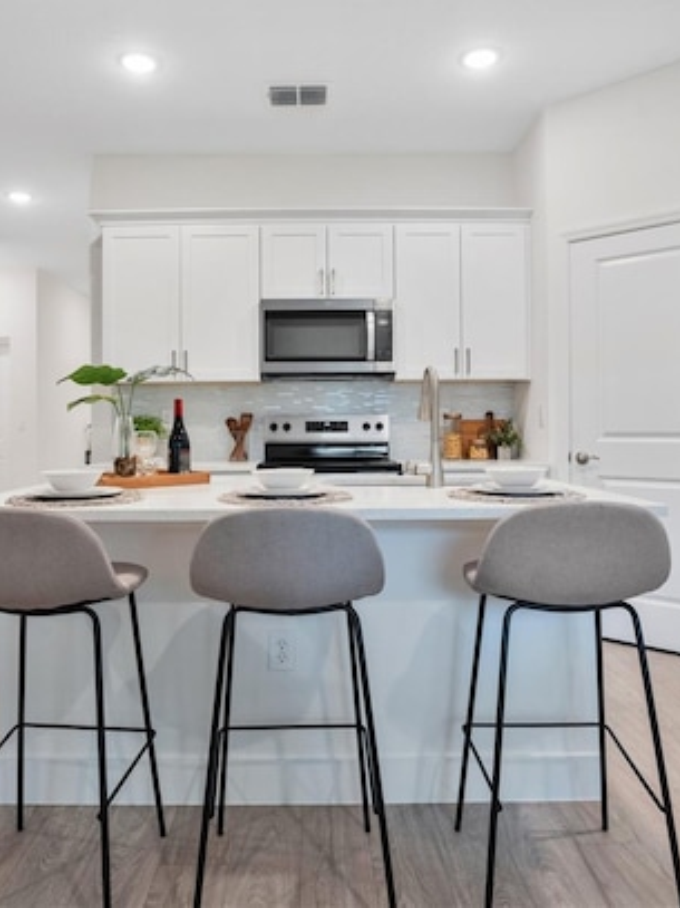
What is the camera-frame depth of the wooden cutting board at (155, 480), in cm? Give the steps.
Opposite edges: (98, 481), (210, 478)
Actual size across the line of sight ~ 35.4 cm
Size in the image = sqrt((210 - 98)**2 + (481 - 478)**2) = 112 px
Focal length ~ 730 px
Distance = focal length * actual size / size in the image = 730 * 35.4 / 112 = 230.7 cm
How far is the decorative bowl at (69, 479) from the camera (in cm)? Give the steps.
Opposite edges: (46, 480), (101, 475)
Actual size across the line of sight ~ 14.9 cm
Size in the image = sqrt((101 - 46)**2 + (480 - 475)**2) = 55 px
Distance = focal length * actual size / size in the image = 730 * 14.9 / 55 = 197.8 cm
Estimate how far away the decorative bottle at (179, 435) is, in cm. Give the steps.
Opposite edges: (179, 397), (179, 473)
Actual size across the line of sight ~ 26.9 cm
Size in the image = 473 - 397 = 76 px
Distance = focal length * actual size / size in the image = 730 * 26.9 / 76 = 258.4 cm
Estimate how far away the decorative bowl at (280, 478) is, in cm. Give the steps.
Opposite edges: (254, 475), (313, 475)
Actual size across the line of sight ~ 15.4 cm
Size in the image = 313 - 254 = 59 px
Distance = focal length * actual size / size in the image = 730 * 15.4 / 59 = 190.5 cm
